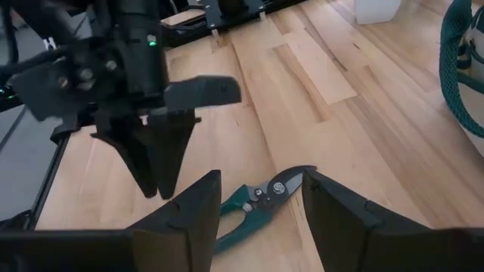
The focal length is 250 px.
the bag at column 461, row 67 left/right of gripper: right
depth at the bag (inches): 7.4
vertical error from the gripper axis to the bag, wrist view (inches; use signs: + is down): -1.6
